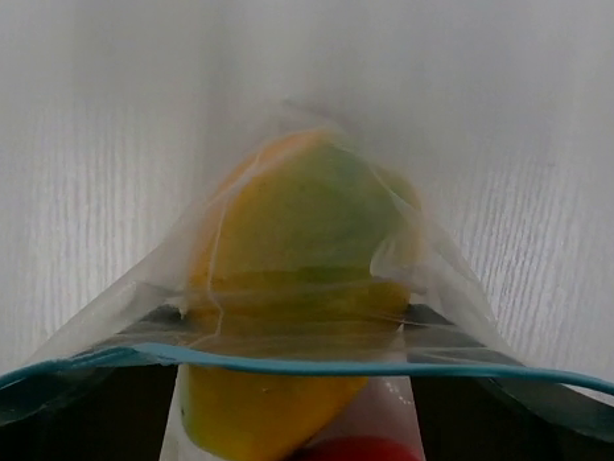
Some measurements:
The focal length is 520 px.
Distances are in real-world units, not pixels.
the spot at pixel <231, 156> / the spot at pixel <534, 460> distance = 14.3 centimetres
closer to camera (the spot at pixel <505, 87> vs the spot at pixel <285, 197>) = The spot at pixel <285, 197>
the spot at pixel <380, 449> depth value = 15.9 centimetres
